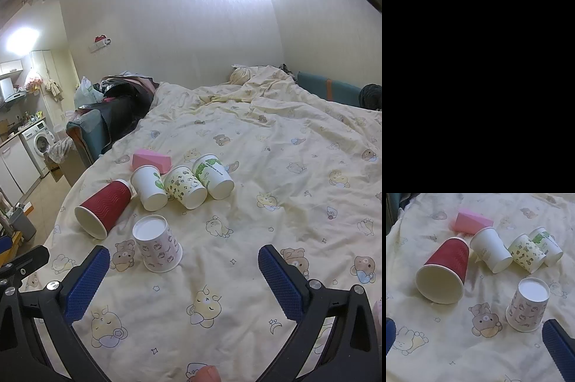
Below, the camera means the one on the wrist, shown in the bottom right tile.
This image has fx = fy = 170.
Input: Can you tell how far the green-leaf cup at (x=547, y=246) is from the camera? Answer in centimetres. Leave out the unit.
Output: 37.1
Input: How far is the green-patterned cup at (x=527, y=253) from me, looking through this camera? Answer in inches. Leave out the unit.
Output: 13.8
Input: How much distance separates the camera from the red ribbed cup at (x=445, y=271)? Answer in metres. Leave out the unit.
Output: 0.266
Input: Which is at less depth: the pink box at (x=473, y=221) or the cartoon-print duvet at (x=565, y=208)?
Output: pink box
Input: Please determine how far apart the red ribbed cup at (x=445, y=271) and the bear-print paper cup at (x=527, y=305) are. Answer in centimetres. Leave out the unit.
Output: 13.4
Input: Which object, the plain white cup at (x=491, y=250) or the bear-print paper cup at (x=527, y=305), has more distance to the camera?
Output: plain white cup
